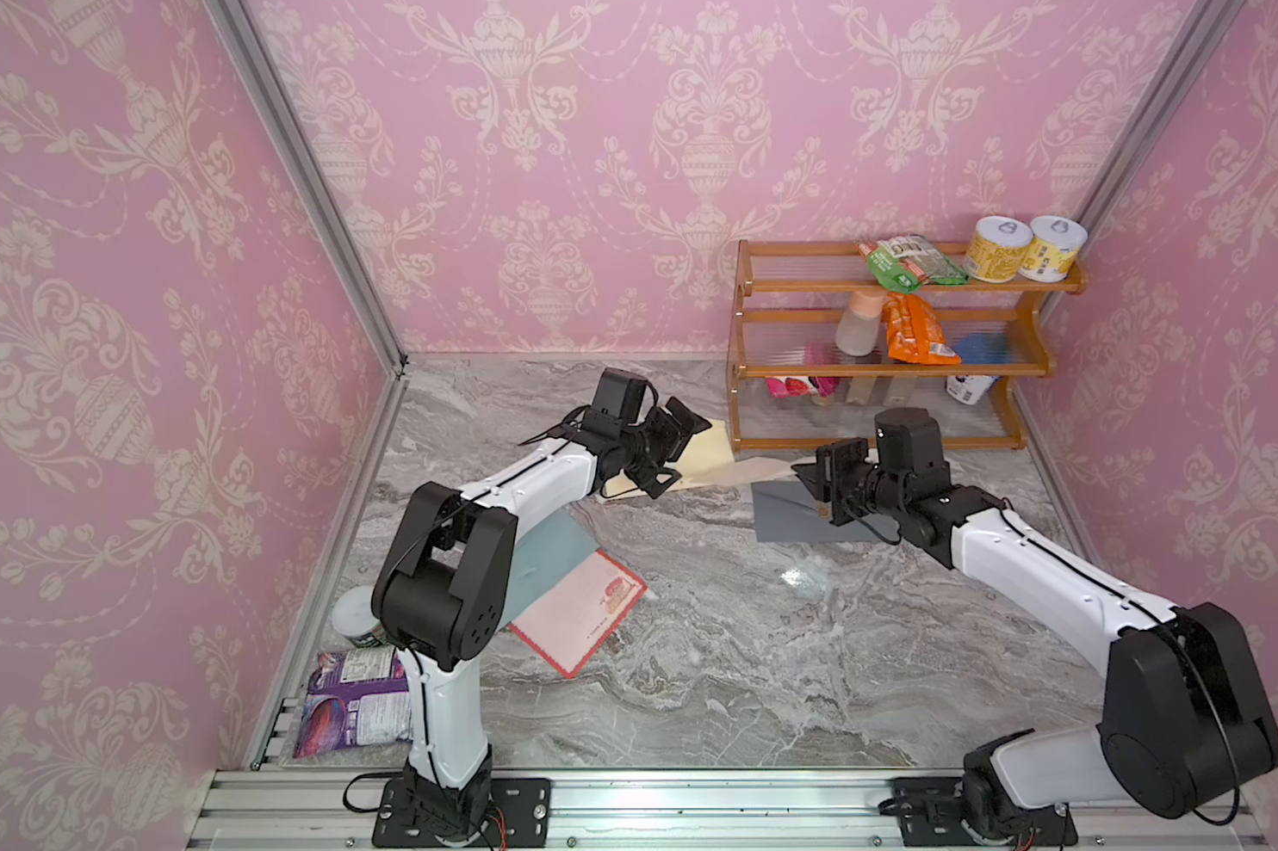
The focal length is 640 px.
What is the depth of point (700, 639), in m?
0.887
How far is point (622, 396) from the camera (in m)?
0.763
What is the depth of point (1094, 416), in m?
1.026
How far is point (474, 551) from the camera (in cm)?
51.7
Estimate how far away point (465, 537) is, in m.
0.560
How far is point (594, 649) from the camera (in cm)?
87.9
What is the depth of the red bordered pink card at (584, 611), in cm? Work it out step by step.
Opposite edges: (544, 658), (623, 564)
Physical size ~ 16.8 cm
Size in the image = sqrt((623 - 544)**2 + (658 - 564)**2) = 123 px
Distance = focal length * physical size / size in the image = 640 * 16.8 / 123 = 87.4 cm
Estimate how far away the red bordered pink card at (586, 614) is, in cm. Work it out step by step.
Opposite edges: (557, 590), (614, 638)
Physical size ~ 11.1 cm
Size in the image = sqrt((614 - 557)**2 + (638 - 590)**2) = 75 px
Distance = focal length * physical size / size in the image = 640 * 11.1 / 75 = 94.7 cm
